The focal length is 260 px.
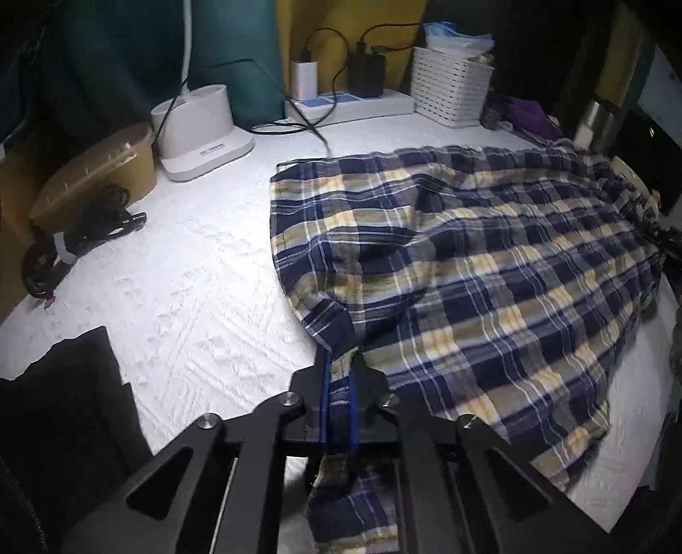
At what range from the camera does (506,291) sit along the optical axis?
13.6 cm

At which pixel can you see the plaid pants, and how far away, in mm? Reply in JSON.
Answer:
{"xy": [469, 264], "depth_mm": 150}

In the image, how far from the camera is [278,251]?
14.5 centimetres

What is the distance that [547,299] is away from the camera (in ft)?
0.428

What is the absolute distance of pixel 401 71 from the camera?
0.998 ft

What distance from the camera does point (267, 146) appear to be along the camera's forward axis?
249 mm

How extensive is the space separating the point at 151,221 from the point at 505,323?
27.2cm

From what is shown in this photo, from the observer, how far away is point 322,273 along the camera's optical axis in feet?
0.430

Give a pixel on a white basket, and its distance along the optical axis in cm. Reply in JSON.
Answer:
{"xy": [452, 85], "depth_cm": 26.5}

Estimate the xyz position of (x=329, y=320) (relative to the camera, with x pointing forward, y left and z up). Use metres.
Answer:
(0.120, 0.005, -0.018)

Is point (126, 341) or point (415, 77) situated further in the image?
point (415, 77)

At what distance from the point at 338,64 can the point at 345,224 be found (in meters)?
0.296

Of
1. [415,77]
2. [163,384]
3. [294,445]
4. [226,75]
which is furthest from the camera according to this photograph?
[415,77]

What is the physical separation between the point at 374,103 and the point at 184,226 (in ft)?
0.954

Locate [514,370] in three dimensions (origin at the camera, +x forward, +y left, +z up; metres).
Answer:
(0.108, -0.090, -0.046)

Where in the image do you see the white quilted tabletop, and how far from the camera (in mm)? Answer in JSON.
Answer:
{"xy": [192, 277], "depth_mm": 149}

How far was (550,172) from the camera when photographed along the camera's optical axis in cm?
20.4

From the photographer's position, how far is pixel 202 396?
0.110m

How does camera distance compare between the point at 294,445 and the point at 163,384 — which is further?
the point at 163,384

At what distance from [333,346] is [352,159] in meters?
0.144
